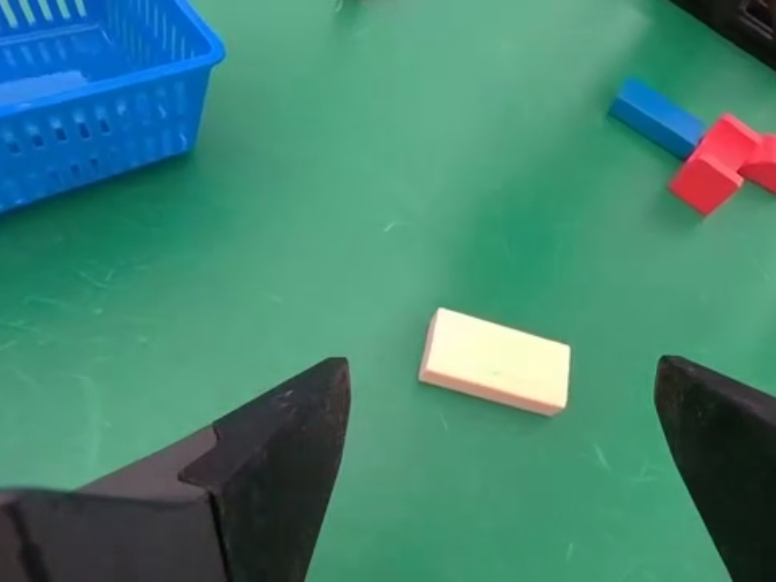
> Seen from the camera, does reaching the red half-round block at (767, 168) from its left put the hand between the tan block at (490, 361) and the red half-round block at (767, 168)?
Yes.
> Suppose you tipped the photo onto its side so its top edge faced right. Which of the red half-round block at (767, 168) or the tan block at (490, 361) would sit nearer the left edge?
The tan block.
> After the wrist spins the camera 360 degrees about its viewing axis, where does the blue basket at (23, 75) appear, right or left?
Left.
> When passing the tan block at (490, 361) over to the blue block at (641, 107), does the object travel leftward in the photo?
No.
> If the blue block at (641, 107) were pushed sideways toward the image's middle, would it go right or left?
Left.
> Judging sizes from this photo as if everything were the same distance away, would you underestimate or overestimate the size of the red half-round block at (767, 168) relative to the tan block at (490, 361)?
Underestimate.
